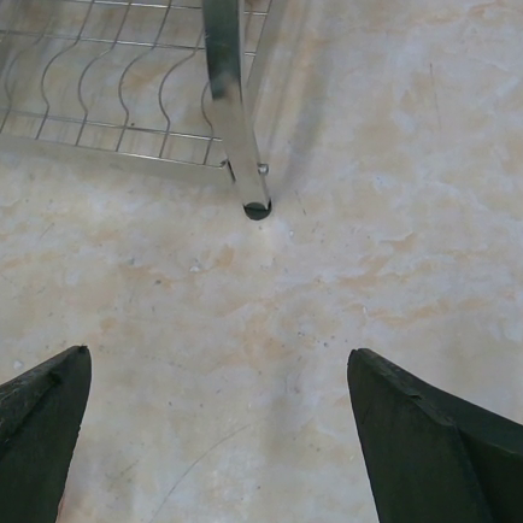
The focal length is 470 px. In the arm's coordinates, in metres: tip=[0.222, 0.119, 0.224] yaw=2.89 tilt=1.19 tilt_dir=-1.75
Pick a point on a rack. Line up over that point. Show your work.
Rack: at (147, 84)
Going straight down, the gripper lands at: (275, 407)
Offset right in the picture ≈ -0.111 m
Offset up in the picture ≈ 0.299 m
Picture right, in the arm's axes = (cos(yaw), sin(yaw)) = (cos(2.89), sin(2.89)) = (-0.969, 0.249)
Picture up, in the arm's axes = (-sin(yaw), cos(yaw)) = (-0.249, -0.969)
Move = offset right × picture right + offset up × picture up = -0.111 × (-0.969, 0.249) + 0.299 × (-0.249, -0.969) = (0.033, -0.317) m
Goal = tip + move = (0.222, 0.119) + (0.033, -0.317) = (0.255, -0.198) m
Distance to move = √(0.033² + (-0.317)²) = 0.319 m
Lined up already (within 0.02 m)? 0.319 ≥ 0.02, so no
